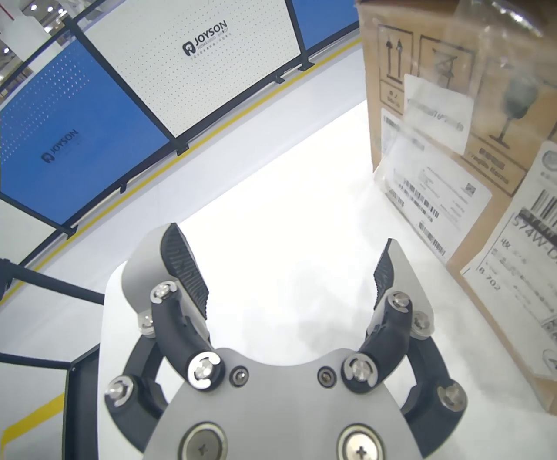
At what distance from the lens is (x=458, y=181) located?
0.117 metres

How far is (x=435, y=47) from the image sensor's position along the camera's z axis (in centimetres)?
8.6

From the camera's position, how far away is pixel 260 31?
170.1cm

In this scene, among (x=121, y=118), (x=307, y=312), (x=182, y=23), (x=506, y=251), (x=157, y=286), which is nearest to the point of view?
(x=157, y=286)

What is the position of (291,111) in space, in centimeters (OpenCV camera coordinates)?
(5.7, -98.2, 170.4)

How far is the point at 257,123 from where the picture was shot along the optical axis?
1.797 meters

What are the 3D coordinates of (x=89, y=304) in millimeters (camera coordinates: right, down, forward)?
(-1352, 512, 1361)

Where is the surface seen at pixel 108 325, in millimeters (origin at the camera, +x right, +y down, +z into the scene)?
(-254, 136, 284)

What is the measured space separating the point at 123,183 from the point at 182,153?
0.689 m

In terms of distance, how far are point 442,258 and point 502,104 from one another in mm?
129

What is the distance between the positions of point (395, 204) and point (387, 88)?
11.6 cm

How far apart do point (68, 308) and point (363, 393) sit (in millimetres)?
2196

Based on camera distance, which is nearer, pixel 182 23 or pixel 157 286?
pixel 157 286

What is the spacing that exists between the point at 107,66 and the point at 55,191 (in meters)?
1.258

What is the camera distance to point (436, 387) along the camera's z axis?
0.063 m

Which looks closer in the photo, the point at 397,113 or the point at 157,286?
the point at 157,286

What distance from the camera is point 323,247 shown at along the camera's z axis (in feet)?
0.741

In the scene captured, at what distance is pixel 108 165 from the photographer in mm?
1890

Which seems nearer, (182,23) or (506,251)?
(506,251)

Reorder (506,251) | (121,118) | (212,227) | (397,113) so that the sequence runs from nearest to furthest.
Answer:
(506,251) < (397,113) < (212,227) < (121,118)

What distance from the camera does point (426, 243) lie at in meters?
0.187

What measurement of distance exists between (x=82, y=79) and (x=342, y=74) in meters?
2.053

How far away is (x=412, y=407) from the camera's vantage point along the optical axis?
0.063 meters
